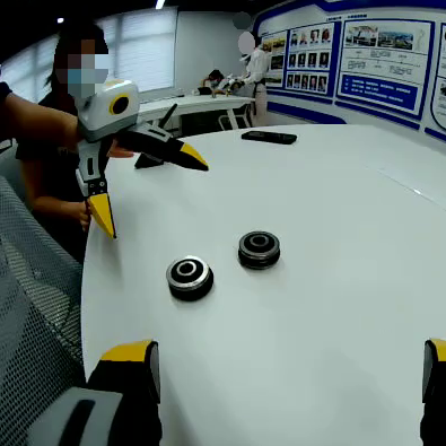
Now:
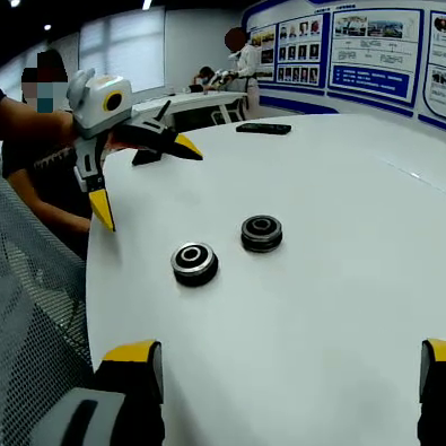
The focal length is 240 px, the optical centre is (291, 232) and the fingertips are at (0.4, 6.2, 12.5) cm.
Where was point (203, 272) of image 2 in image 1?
[198, 287]
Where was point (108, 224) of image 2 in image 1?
[109, 229]
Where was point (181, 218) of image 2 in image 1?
[181, 227]
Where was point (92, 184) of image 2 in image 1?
[93, 188]
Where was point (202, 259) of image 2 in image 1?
[198, 274]
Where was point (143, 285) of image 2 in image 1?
[140, 296]
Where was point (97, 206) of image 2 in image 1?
[98, 210]
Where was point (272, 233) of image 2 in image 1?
[270, 250]
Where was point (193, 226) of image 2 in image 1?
[193, 237]
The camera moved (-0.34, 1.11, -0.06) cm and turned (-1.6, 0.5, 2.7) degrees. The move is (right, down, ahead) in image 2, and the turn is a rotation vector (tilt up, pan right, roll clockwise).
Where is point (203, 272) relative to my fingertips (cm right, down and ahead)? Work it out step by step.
In image 1: (198, 287)
Lens distortion: too large to triangulate
Depth ~ 19.3 cm
Right of the camera ~ -7.5 cm
Down from the camera ~ 3.4 cm
Offset = (right, down, depth) - fingertips = (-7.5, 3.4, 19.3) - (0.4, 6.2, 12.5) = (-7.9, -2.8, 6.8) cm
Is that point where the fingertips would close? no
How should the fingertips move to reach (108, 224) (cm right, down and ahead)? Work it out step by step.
In image 1: (109, 229)
Lens distortion: too large to triangulate
Depth ~ 18.5 cm
Right of the camera ~ -17.9 cm
Down from the camera ~ -0.8 cm
Offset = (right, down, depth) - fingertips = (-17.9, -0.8, 18.5) - (0.4, 6.2, 12.5) = (-18.3, -7.0, 6.0) cm
Is that point where the fingertips would close? no
